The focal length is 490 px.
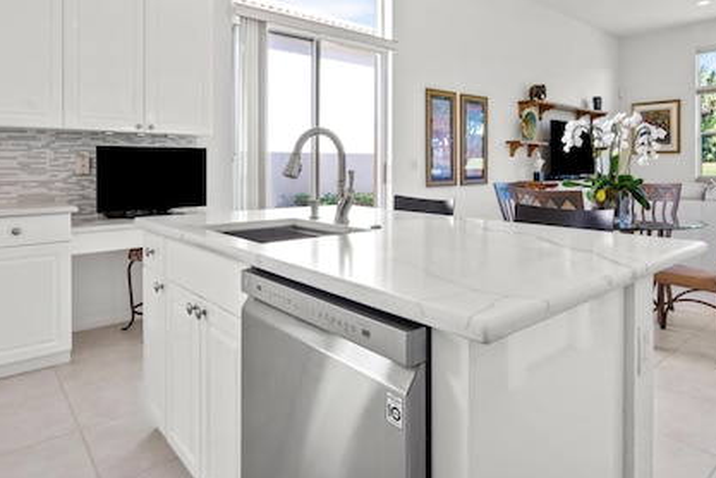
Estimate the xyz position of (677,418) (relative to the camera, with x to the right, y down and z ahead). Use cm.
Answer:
(140, 78, 222)

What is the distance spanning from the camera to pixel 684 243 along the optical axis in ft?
4.19

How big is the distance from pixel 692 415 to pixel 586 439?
5.30 ft

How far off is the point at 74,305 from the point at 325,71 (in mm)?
2632

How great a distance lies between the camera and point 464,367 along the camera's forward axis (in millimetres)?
765

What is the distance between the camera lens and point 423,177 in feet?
16.8

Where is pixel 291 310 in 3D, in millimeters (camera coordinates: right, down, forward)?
(-141, 147, 1071)

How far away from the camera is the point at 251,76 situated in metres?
3.66

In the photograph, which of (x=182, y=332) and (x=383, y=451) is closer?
(x=383, y=451)

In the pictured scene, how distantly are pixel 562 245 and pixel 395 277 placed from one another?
1.93ft

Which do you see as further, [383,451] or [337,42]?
[337,42]

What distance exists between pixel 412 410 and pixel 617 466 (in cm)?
68

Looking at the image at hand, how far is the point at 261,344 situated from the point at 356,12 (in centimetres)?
410

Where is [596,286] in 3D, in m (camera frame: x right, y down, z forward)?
(0.43, 0.08, 0.88)

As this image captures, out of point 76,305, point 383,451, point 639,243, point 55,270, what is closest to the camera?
point 383,451

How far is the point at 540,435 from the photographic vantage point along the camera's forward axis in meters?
0.91

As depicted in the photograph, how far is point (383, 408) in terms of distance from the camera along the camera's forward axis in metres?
0.84

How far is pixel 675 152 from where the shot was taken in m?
7.42

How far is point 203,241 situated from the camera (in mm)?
1459

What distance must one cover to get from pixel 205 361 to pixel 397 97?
3795 millimetres

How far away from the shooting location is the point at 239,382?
1340 mm

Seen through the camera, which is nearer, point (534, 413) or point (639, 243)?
point (534, 413)

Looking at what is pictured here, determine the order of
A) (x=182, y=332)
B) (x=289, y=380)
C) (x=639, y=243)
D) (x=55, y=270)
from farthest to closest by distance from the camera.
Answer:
1. (x=55, y=270)
2. (x=182, y=332)
3. (x=639, y=243)
4. (x=289, y=380)
